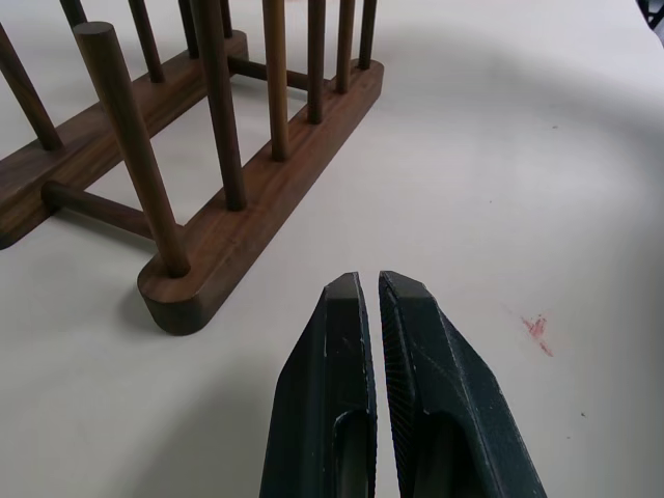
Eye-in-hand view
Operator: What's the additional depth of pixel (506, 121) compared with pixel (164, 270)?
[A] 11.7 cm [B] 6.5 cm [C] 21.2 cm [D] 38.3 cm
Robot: A
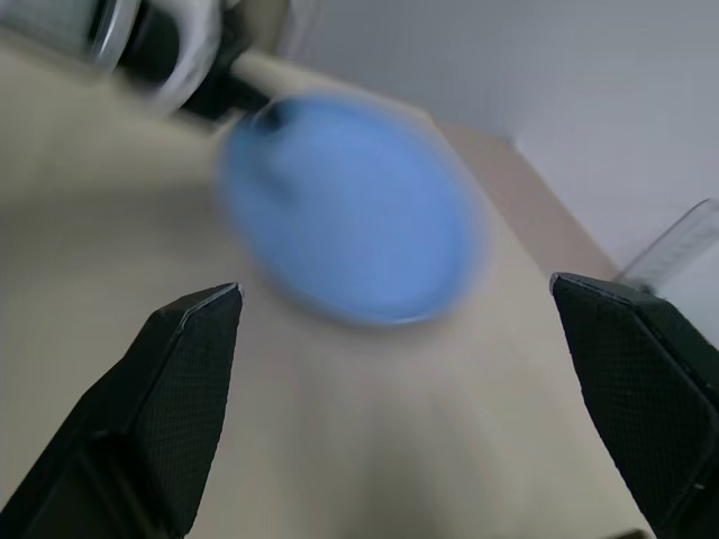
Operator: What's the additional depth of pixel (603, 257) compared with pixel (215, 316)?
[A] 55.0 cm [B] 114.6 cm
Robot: A
